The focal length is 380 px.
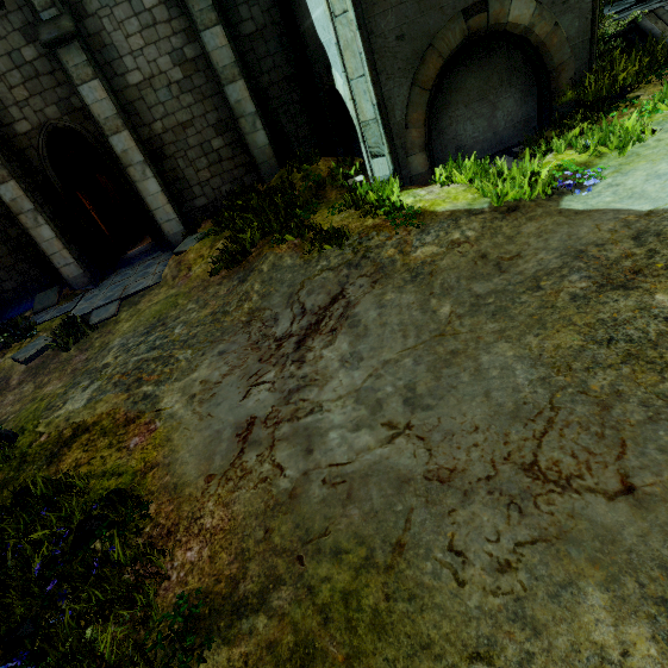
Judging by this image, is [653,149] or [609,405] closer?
[609,405]

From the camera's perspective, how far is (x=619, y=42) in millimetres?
8754

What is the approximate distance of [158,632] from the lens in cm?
271

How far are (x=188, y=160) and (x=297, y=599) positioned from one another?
11.7 meters

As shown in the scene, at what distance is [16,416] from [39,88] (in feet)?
27.6

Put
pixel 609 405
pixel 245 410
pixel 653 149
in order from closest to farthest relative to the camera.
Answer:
1. pixel 609 405
2. pixel 245 410
3. pixel 653 149

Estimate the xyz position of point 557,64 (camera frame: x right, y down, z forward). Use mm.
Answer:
(4299, -5138, 7511)

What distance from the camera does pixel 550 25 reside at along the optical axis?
7158 mm

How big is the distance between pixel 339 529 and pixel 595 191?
238 inches

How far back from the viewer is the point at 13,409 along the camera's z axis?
293 inches

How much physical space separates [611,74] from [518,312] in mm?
6201

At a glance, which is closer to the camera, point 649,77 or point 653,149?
point 653,149

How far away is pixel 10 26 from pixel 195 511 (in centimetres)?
1240

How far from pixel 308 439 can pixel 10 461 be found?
4.71 m

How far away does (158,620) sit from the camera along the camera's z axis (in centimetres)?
282

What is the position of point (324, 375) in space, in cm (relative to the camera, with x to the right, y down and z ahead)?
(-11, 51, 458)

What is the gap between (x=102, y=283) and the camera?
1157 cm

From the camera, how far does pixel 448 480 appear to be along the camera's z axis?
9.85 feet

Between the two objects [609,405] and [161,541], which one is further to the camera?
[161,541]

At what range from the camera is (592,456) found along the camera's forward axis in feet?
9.09

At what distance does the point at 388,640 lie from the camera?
233 centimetres

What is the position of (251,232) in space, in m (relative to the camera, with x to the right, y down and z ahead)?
(-1.74, -2.13, 8.21)

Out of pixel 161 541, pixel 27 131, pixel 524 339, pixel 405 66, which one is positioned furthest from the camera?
pixel 27 131
